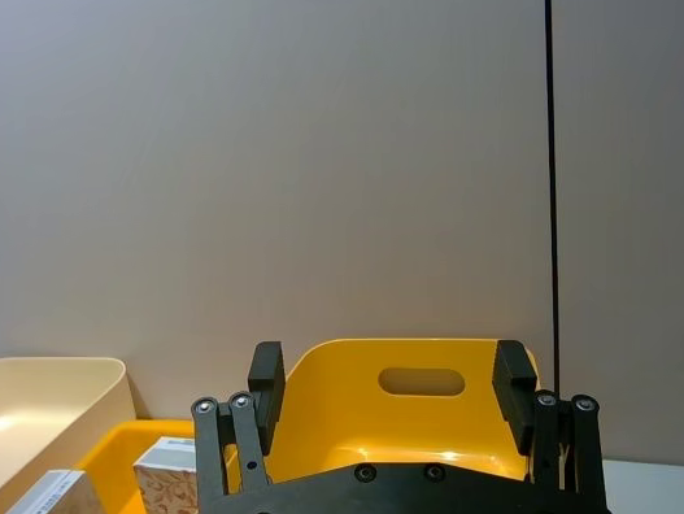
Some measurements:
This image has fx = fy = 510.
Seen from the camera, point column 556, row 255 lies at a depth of 39.8cm.
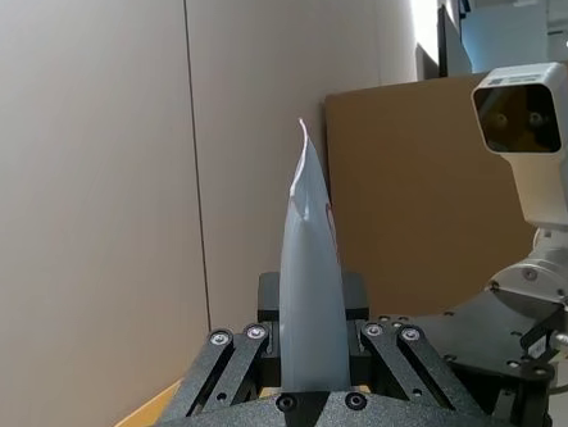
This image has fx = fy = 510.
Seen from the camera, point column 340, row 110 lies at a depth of 102.7cm.
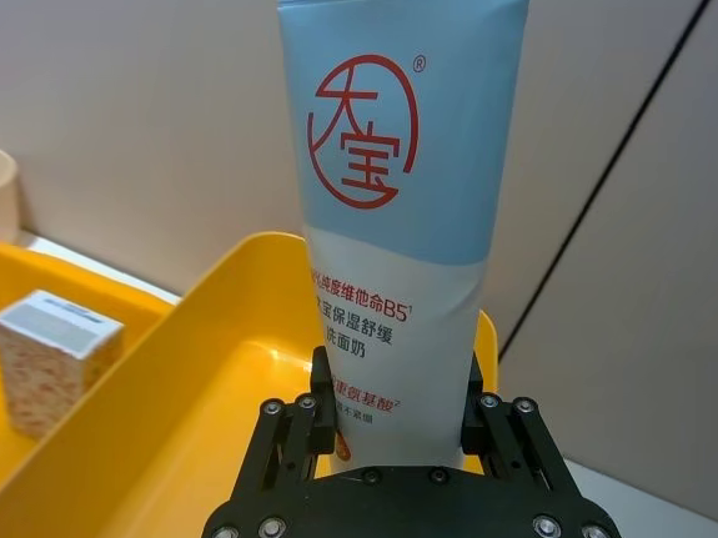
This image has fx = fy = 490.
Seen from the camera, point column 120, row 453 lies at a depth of 28.7cm.
